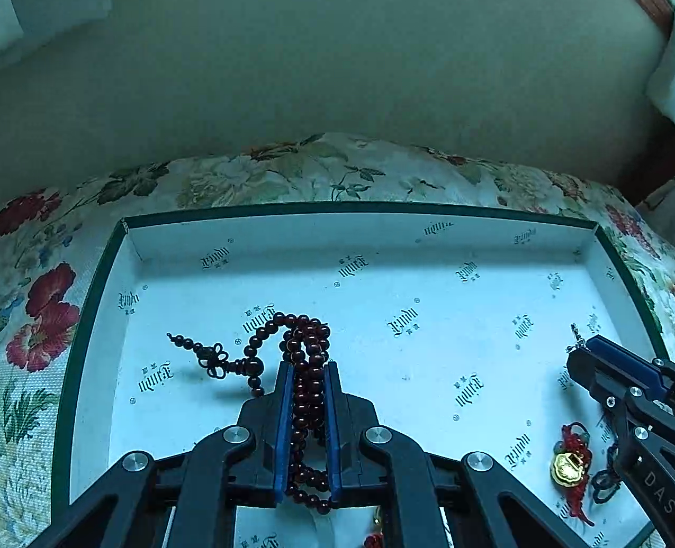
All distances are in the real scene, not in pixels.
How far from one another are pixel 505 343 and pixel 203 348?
15.6 centimetres

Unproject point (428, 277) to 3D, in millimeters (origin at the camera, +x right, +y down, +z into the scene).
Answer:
(53, 2, 185)

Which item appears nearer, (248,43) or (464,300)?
(464,300)

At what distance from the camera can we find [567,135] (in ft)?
1.304

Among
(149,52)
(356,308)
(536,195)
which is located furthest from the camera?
(536,195)

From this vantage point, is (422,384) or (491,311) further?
(491,311)

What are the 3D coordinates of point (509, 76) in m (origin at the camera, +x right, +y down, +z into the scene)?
(0.225, -0.253, 0.320)

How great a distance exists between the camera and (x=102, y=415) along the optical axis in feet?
0.350

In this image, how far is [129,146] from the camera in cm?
29.1

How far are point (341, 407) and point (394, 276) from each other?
10.6cm

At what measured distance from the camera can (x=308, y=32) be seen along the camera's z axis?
25.6cm

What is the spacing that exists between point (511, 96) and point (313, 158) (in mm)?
303

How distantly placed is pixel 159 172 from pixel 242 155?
0.081m

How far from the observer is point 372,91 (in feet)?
1.053

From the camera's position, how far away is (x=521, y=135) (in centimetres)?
39.2

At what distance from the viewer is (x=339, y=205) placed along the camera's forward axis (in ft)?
0.552

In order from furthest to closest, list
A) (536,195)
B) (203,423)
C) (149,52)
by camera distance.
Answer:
(536,195)
(149,52)
(203,423)

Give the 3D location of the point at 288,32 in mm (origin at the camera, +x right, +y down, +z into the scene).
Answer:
(-41, -237, 251)

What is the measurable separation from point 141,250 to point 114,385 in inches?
3.01

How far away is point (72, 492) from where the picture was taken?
7.0 centimetres

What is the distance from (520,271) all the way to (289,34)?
0.954 feet

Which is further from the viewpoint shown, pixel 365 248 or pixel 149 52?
pixel 149 52

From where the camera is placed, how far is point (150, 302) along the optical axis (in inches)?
6.07
